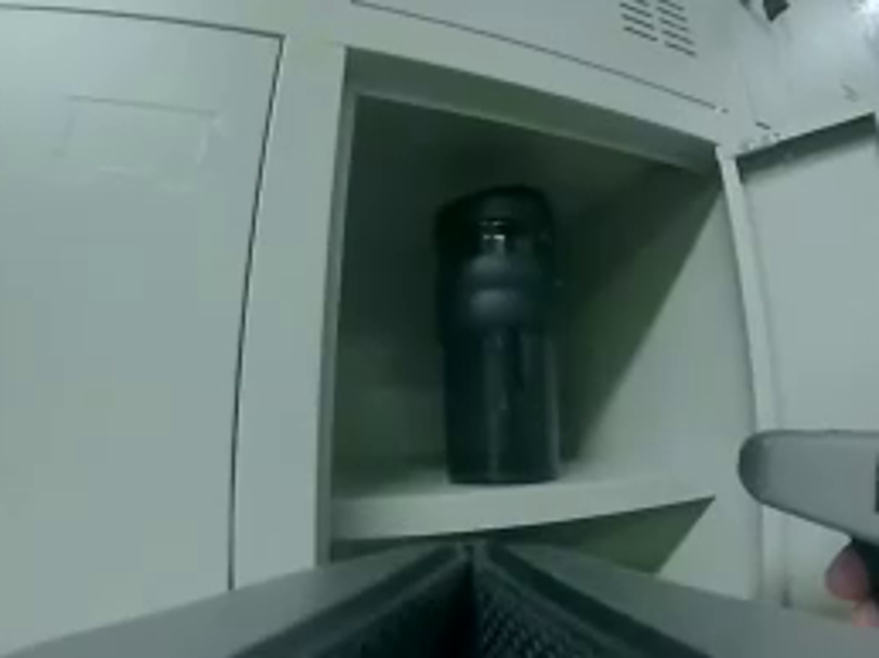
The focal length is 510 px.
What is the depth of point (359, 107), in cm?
27.9
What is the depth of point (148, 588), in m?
0.156
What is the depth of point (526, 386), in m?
0.319
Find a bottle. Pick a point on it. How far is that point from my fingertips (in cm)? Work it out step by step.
Where the fingertips would meet: at (503, 531), depth ≈ 11.0 cm
Bottle: at (495, 332), depth ≈ 32.0 cm
Forward = object depth − fingertip depth = 32.0 − 11.0 = 21.0 cm
Right of the fingertips ≈ 0.9 cm
Down from the fingertips ≈ -3.0 cm
Straight-line distance = √(forward² + right² + down²) = √(21.0² + 0.9² + (-3.0)²) = 21.2 cm
